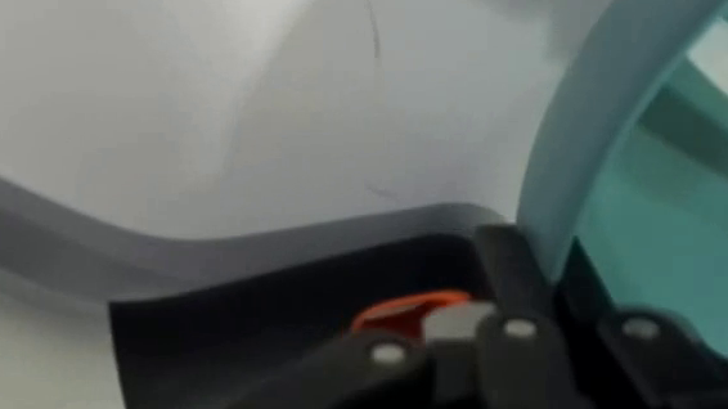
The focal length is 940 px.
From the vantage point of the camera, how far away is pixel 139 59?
22.9cm

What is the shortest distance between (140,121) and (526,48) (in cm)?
10.1

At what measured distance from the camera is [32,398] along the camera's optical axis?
0.763 ft

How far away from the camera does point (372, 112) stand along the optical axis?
245mm

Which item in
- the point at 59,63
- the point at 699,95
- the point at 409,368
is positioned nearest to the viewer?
the point at 409,368

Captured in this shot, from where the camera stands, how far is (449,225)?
0.26 m

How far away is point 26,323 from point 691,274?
15.3 cm

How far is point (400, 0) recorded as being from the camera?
23.4cm

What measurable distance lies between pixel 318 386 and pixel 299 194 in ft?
0.46

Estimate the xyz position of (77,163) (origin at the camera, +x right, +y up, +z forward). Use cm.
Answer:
(-7.2, 1.0, 23.7)

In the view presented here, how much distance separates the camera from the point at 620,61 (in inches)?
5.68

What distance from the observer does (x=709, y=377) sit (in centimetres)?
11.8

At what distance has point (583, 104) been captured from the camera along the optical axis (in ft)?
0.49

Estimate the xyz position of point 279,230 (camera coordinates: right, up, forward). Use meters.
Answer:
(-0.023, -0.007, 0.254)

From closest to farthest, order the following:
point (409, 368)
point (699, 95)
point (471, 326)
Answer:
point (409, 368), point (471, 326), point (699, 95)

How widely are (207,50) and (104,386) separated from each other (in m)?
0.09

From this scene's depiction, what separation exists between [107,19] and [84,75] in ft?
0.05

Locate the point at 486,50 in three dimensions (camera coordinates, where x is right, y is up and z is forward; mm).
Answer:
(32, 40, 244)

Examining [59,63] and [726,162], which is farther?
[59,63]

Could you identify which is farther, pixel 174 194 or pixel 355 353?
pixel 174 194

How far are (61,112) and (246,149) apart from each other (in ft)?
0.15

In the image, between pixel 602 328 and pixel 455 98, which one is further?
pixel 455 98

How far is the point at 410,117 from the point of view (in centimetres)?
24.8
